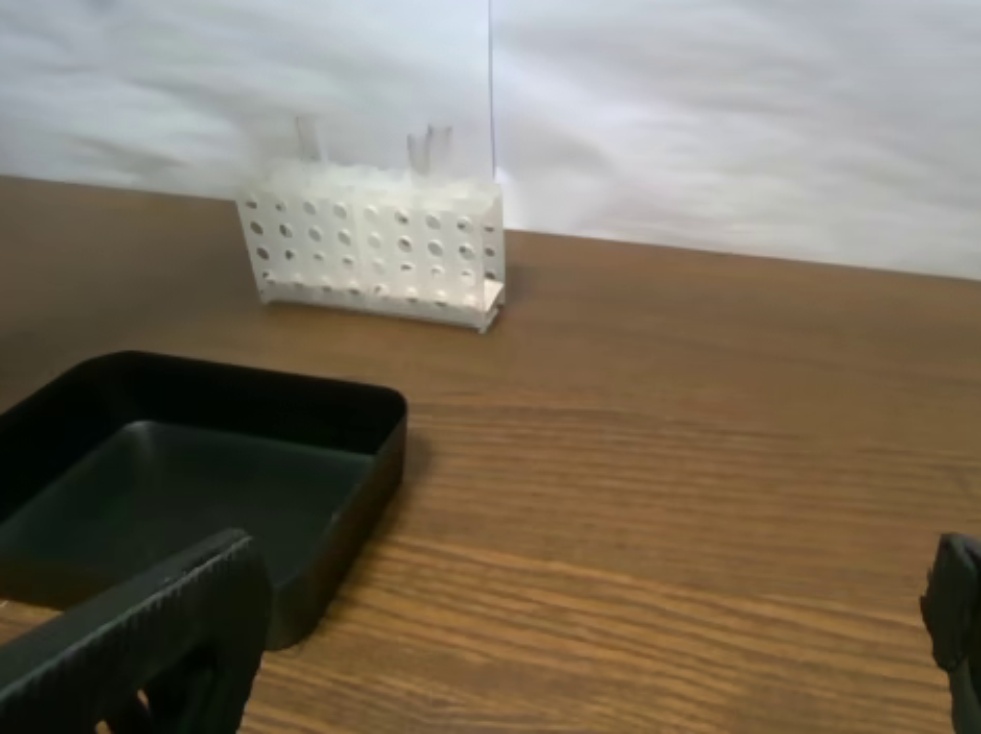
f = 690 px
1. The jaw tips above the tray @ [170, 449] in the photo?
no
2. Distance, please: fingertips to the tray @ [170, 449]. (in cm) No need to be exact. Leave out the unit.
35
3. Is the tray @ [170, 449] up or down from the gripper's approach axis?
down
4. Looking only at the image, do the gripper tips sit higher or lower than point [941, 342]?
lower
